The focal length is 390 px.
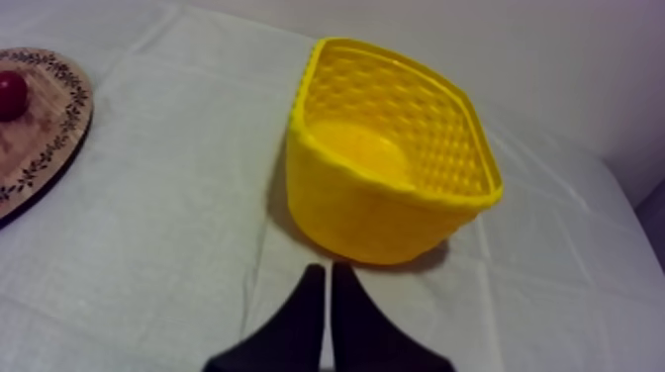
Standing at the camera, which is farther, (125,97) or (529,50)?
(529,50)

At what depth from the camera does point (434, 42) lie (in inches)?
22.93

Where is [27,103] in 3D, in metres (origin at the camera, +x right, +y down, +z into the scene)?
(-0.338, -0.090, 0.302)

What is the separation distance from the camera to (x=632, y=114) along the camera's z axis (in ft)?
2.04

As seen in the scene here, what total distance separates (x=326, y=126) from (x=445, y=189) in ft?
0.49

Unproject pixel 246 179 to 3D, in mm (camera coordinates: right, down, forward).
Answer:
(-89, -7, 349)

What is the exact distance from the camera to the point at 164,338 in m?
0.23

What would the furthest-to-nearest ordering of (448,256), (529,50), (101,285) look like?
(529,50), (448,256), (101,285)

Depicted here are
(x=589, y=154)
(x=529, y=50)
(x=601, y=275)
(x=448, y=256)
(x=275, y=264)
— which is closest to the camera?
(x=275, y=264)

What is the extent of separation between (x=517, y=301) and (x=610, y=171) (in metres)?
0.52

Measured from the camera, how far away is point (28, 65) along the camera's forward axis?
1.084 feet

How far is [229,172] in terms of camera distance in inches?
13.70

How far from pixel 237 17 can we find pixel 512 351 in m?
0.60

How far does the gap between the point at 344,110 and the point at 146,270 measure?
0.27 meters

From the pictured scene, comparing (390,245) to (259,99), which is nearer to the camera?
(390,245)

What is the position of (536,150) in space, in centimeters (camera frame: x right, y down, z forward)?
(32.8, -6.2, 59.2)

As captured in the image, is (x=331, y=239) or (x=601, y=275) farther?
(x=601, y=275)

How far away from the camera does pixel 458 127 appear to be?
1.243ft

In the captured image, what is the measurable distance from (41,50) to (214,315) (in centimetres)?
40.2

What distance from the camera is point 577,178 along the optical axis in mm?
583

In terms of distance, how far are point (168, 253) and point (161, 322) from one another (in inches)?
2.25

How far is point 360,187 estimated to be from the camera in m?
0.24

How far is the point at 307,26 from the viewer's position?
22.68 inches
